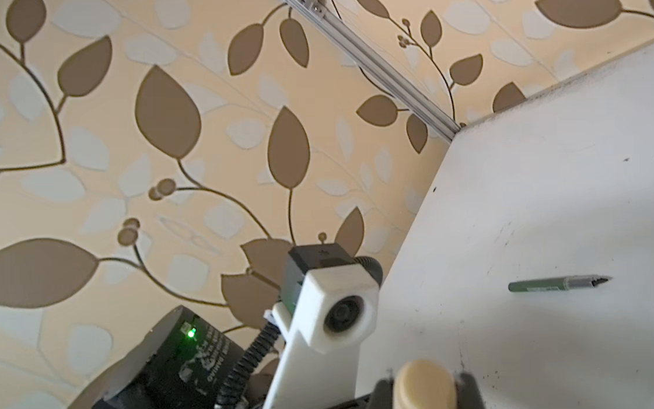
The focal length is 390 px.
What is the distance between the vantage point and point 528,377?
345mm

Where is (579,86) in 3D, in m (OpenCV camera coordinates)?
(0.369, -0.162, 0.497)

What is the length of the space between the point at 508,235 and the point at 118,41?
709 millimetres

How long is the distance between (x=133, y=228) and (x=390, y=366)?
1.529 feet

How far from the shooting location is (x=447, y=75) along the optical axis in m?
0.756

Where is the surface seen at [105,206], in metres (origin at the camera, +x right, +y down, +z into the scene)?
(-0.335, 0.000, 0.731)

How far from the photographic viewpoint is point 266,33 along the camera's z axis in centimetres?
82.2

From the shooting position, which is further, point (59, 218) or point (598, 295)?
point (59, 218)

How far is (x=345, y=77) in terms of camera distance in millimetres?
859

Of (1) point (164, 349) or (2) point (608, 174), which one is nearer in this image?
(1) point (164, 349)

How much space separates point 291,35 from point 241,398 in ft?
2.389

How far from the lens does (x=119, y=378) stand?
0.258 meters

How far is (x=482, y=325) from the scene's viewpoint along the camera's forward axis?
1.439 ft

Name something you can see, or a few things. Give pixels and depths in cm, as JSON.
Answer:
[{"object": "green pen", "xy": [558, 285], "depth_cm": 35.5}]

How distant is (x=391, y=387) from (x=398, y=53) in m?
0.795

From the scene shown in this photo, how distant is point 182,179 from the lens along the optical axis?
0.762m

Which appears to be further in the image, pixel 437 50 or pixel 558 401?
pixel 437 50

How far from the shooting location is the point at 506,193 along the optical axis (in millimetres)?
532
